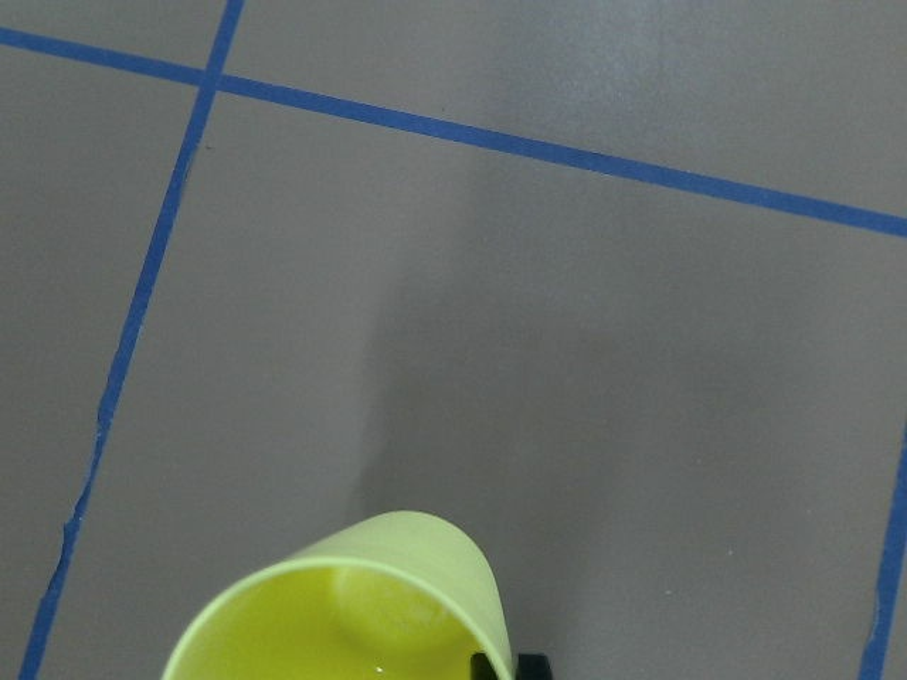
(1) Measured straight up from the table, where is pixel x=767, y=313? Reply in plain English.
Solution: It's 0.0 in up.
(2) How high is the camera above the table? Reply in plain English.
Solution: It's 13.5 in up.
